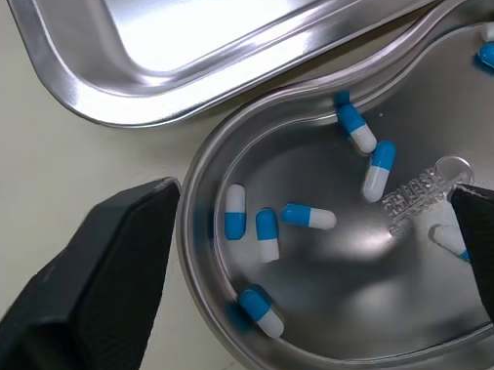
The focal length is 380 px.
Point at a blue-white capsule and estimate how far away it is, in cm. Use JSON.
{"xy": [381, 164], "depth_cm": 14.3}
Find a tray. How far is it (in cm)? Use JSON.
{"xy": [146, 27], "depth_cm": 16.4}
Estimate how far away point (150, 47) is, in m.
0.162
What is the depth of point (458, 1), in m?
0.131
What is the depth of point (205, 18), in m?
0.163
